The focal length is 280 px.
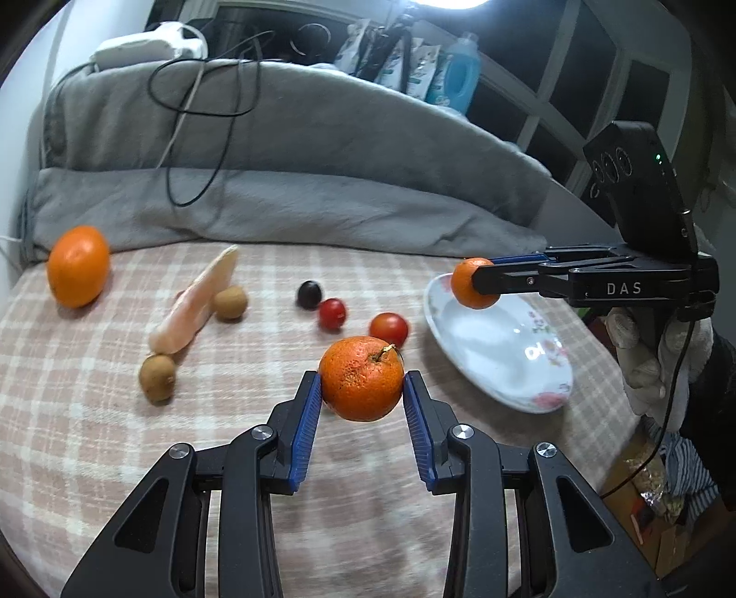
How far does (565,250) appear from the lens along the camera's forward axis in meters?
0.173

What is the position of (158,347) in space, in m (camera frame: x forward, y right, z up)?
(0.137, -0.123, -0.025)

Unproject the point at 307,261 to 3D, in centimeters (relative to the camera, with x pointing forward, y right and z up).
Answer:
(29.1, -5.8, 4.7)

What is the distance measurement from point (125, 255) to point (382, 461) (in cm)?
29.9

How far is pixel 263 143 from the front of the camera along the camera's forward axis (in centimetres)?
26.5

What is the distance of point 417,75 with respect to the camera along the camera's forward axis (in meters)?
0.547

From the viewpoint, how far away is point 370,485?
5.51 inches

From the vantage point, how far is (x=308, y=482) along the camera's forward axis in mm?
131

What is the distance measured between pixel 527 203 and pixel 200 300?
0.539 m

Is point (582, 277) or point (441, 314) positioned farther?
point (441, 314)

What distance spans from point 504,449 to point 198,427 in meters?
0.156

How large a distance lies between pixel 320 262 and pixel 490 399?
0.215 metres

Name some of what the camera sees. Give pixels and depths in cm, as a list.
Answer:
- dark fruit [308, 295]: 23.1 cm
- stemmed mandarin [361, 378]: 11.3 cm
- pale pink slice [196, 306]: 17.8 cm
- grey blanket roll [285, 193]: 27.6 cm

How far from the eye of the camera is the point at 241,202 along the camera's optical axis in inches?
10.24

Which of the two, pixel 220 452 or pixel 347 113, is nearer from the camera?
pixel 220 452

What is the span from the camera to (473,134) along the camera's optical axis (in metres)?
0.327

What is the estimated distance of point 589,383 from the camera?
274 mm
